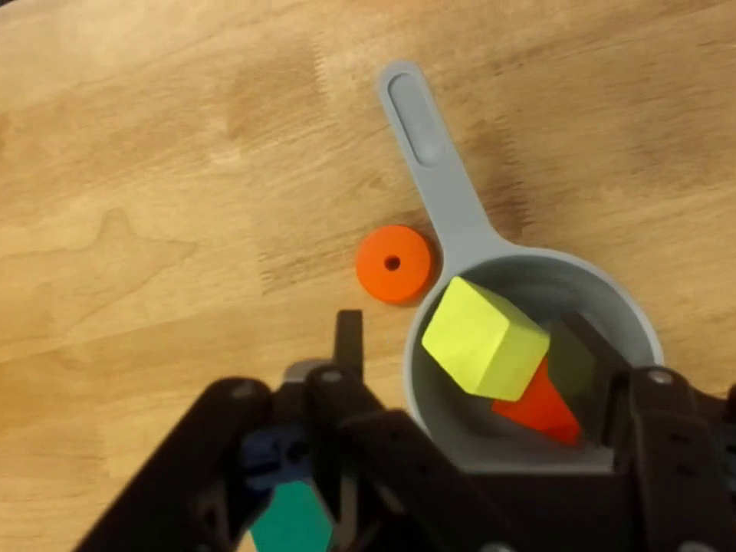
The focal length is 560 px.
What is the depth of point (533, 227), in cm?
25.3
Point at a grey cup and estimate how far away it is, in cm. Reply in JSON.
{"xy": [547, 280], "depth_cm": 21.6}
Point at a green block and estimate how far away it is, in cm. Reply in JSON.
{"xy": [292, 527], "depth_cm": 23.3}
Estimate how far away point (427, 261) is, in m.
0.255
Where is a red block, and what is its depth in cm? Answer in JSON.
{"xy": [540, 411], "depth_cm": 21.1}
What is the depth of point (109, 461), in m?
0.308
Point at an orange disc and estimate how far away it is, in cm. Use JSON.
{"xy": [394, 259], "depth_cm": 26.5}
